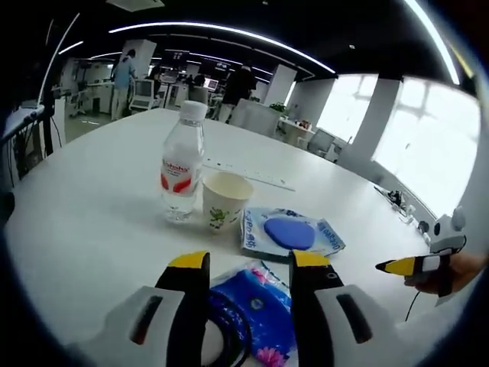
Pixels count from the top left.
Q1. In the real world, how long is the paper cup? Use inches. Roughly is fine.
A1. 3 inches.

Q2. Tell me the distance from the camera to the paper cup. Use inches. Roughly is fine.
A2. 8 inches.

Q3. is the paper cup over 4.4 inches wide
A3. No.

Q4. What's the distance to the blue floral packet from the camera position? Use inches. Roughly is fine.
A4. 5 inches.

